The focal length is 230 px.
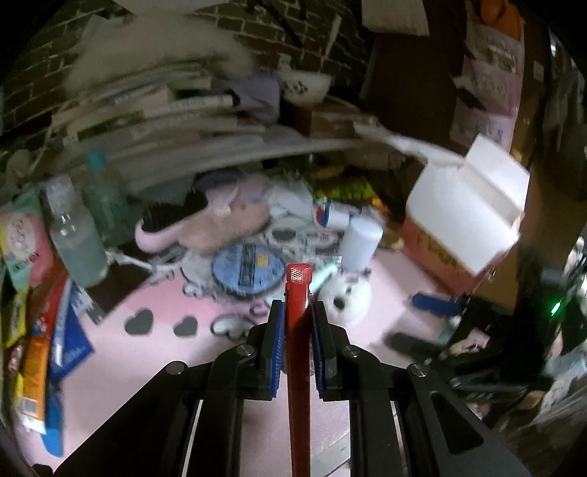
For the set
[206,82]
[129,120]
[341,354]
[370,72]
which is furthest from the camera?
[370,72]

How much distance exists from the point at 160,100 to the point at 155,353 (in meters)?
0.29

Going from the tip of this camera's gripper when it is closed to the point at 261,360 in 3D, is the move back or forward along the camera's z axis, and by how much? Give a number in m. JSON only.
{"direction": "back", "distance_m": 0.055}

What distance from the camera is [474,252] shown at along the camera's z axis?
175 millimetres

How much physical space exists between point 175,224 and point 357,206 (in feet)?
0.95

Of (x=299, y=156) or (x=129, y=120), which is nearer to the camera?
(x=129, y=120)

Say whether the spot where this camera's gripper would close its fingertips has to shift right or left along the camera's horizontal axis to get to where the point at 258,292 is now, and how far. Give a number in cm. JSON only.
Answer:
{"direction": "left", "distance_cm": 2.8}

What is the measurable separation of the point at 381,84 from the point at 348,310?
0.82m

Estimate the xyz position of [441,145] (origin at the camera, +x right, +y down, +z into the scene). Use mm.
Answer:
(441, -310, 515)

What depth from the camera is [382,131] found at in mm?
339

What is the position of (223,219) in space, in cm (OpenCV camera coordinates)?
(-7.0, -3.0, 22.1)

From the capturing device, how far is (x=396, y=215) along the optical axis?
373 mm

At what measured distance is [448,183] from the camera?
8.10 inches

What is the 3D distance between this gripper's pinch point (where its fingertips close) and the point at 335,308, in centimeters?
6.8

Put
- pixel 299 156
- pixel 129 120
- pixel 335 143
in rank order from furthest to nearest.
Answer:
pixel 299 156 > pixel 335 143 > pixel 129 120

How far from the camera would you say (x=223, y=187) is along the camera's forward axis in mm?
276

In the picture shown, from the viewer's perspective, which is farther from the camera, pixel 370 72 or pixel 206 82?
pixel 370 72

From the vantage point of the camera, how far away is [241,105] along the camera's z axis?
271 millimetres

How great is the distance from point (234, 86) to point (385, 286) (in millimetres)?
346

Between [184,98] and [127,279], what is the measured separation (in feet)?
0.87

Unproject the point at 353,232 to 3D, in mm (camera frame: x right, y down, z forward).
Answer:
(63, -19, 230)

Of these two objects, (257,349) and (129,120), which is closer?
(257,349)

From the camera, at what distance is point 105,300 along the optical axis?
0.491 ft

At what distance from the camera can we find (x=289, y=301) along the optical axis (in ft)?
0.40

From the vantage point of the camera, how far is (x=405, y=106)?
56.5 centimetres

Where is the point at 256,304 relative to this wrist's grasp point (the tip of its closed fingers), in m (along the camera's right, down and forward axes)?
(-0.032, 0.013, 0.064)

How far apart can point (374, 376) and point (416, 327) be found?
18.0 cm
